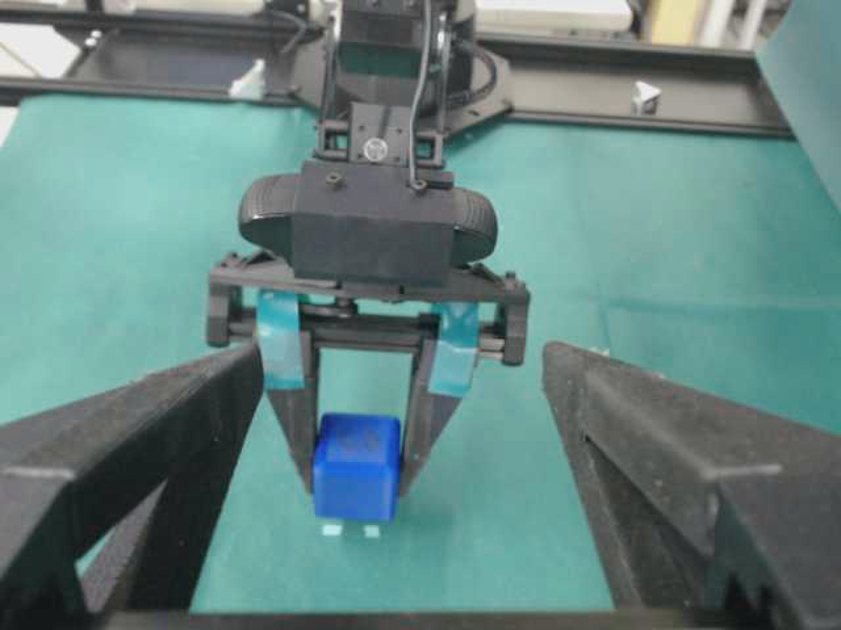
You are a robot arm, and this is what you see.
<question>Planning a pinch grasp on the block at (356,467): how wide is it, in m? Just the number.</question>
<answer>0.036</answer>
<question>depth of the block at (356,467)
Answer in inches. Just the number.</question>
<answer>14.0</answer>
